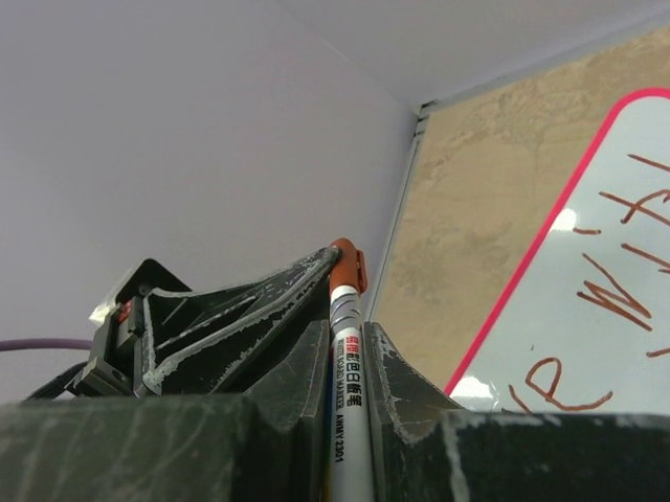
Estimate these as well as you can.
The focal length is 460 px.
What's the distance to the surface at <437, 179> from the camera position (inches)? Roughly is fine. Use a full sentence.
From the viewpoint of this photo, the surface at <437, 179> is 27 inches away.
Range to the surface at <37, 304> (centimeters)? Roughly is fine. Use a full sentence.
From the viewpoint of this photo, the surface at <37, 304> is 50 centimeters away.
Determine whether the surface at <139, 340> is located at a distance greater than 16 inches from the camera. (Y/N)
N
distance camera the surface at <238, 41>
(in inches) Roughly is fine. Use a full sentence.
The camera is separated from the surface at <238, 41> by 25 inches.
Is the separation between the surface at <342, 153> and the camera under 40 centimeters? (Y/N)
N
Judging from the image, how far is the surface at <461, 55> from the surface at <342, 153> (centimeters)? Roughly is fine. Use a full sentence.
distance from the surface at <461, 55> to the surface at <342, 153> is roughly 23 centimeters
